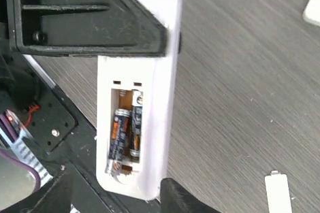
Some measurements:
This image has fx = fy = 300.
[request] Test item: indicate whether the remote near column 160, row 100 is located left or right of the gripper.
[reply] right
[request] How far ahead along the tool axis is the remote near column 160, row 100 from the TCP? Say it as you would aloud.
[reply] five centimetres
